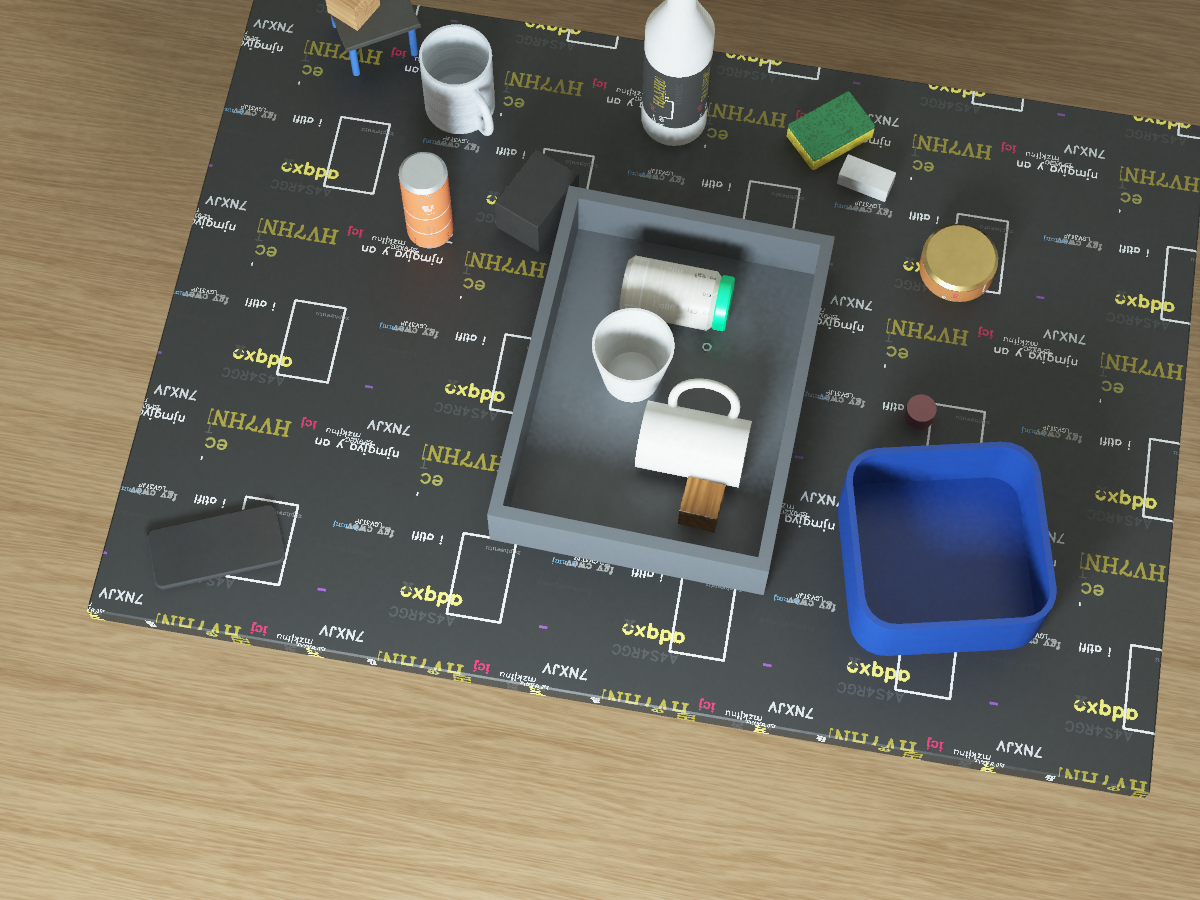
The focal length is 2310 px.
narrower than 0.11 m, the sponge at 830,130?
yes

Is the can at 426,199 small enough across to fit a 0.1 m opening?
yes

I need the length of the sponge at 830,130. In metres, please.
0.1

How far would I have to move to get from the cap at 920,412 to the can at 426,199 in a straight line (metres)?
0.6

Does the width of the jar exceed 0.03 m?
yes

